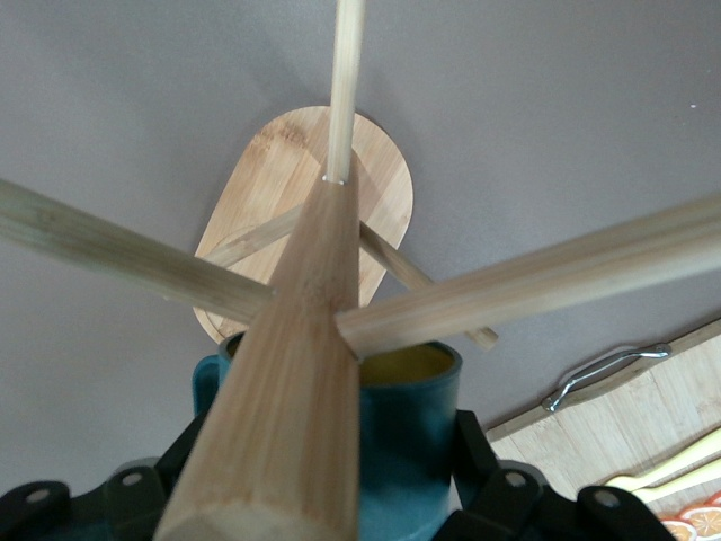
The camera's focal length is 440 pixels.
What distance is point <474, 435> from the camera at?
The camera is 134 millimetres from point <474, 435>.
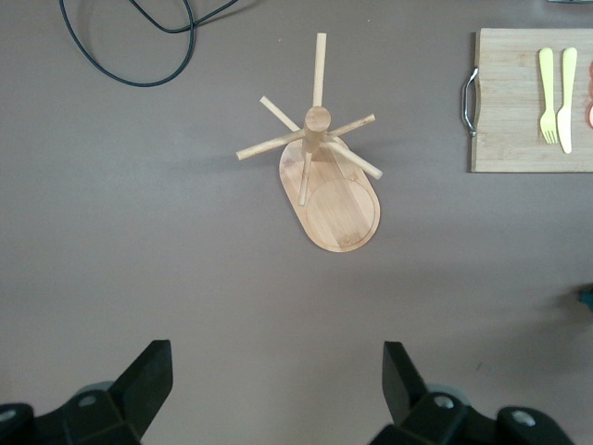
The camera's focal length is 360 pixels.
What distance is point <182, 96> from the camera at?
The camera is 615 millimetres from point <182, 96>.
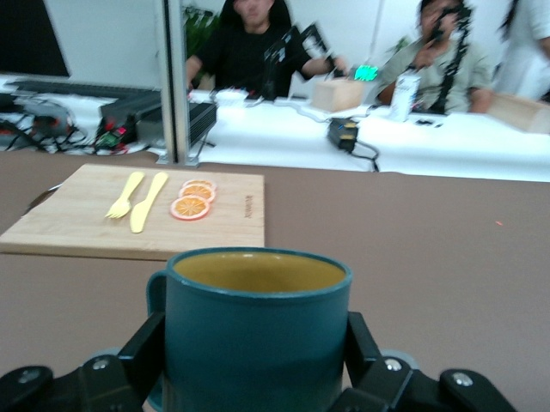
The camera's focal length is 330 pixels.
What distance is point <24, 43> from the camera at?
The camera is 815 millimetres from point <24, 43>.
